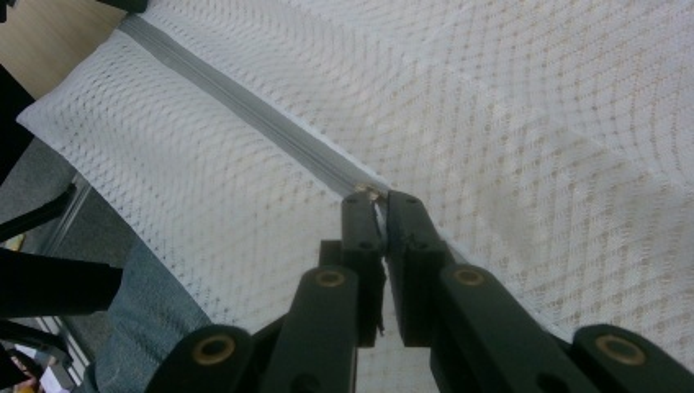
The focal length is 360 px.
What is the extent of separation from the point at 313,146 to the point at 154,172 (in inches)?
3.61

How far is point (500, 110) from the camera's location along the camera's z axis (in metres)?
0.15

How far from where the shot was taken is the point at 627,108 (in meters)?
0.13

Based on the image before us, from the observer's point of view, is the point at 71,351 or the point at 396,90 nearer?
the point at 396,90

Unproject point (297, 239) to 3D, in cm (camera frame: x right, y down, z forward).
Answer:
(-2.3, 2.1, 16.7)

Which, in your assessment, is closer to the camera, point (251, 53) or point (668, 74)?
point (668, 74)

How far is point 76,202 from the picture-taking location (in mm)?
1163

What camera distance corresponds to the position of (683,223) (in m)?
0.12

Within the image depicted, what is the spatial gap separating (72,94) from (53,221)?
50.42 inches

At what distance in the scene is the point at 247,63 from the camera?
0.20 meters

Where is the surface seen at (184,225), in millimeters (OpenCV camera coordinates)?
(-84, 15, 184)

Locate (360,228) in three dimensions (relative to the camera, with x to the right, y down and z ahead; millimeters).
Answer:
(4, 8, 88)

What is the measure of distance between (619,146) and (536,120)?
0.099 ft

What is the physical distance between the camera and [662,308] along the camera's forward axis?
0.12 metres

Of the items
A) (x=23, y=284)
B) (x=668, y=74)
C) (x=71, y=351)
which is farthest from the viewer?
(x=71, y=351)

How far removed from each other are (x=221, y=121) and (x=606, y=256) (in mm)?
185

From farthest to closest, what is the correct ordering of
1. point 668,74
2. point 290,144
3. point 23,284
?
point 23,284 > point 290,144 > point 668,74

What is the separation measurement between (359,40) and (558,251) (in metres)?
0.13

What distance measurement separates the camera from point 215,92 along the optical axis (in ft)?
0.67

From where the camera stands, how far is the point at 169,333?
24.1cm

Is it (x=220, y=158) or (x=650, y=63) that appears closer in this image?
(x=650, y=63)

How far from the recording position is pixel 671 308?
0.12 m

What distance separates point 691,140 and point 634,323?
2.65 inches
